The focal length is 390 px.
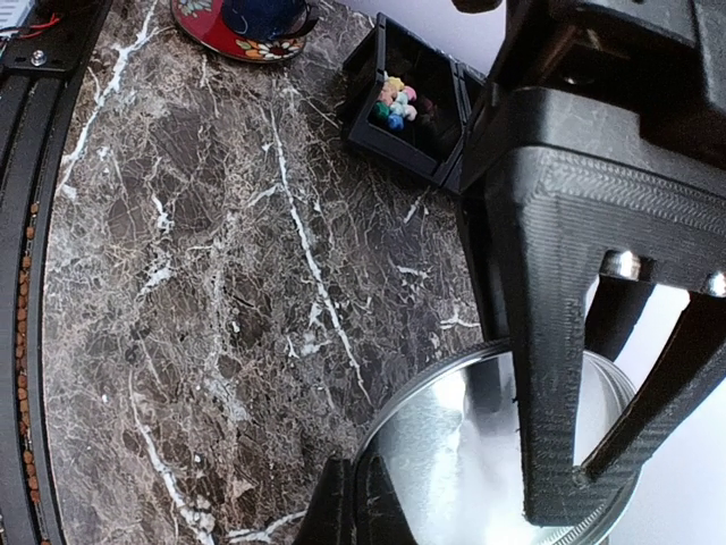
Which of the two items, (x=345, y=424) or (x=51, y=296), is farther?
(x=345, y=424)

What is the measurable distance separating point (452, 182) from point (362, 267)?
5.72 inches

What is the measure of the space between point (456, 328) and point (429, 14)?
551mm

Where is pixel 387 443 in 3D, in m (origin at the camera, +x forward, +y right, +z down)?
(0.103, 0.010, 0.048)

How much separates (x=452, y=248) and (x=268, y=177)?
219mm

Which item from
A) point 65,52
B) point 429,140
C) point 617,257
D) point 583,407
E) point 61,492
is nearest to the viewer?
point 617,257

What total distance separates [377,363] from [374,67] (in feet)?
0.893

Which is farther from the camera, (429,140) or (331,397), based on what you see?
(429,140)

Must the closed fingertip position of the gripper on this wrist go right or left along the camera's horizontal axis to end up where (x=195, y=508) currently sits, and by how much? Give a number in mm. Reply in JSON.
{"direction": "left", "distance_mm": 102}

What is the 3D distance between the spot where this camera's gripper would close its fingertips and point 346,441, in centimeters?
20.6

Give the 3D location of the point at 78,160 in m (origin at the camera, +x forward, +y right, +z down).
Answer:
(0.231, -0.203, -0.083)

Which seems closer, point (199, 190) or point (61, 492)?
point (61, 492)

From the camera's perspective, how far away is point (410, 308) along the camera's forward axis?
14.31 inches

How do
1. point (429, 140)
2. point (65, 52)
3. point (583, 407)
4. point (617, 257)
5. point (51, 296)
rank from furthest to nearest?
point (429, 140) > point (65, 52) > point (51, 296) > point (583, 407) > point (617, 257)

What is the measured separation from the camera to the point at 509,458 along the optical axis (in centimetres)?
11.6

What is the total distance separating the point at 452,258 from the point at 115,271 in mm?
332

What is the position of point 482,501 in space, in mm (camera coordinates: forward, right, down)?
(115, 46, 80)

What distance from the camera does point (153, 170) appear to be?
0.869 feet

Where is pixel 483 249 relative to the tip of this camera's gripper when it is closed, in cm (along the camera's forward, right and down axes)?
(0.2, 3.3, -5.8)

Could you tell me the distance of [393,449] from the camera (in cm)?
10.5

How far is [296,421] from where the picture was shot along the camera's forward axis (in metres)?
0.268

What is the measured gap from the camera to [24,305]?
0.190 meters

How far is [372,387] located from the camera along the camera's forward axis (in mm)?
313

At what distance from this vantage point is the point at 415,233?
40.0 centimetres

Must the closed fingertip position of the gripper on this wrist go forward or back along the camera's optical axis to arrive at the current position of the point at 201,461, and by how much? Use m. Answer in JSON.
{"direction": "forward", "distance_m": 0.128}

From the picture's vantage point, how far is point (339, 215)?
352 millimetres

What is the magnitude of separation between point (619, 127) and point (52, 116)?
343 mm
